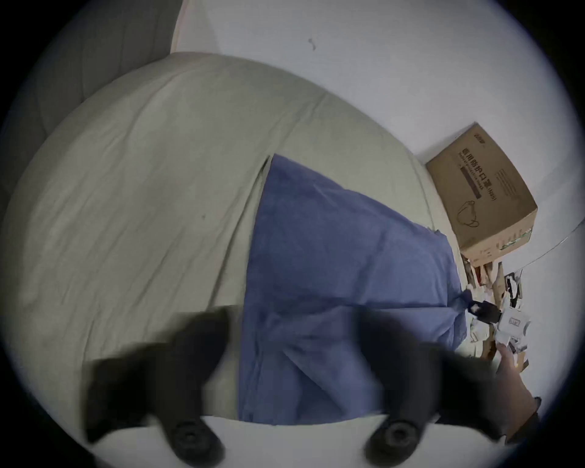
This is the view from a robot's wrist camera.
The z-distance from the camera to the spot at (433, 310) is 24.1 cm.
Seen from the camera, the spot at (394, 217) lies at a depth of 31.3 cm.
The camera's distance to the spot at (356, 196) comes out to 28.1 cm.
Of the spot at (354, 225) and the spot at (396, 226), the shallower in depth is the spot at (354, 225).
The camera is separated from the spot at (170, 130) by 18.0 cm.
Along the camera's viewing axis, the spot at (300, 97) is 39.4 cm out.
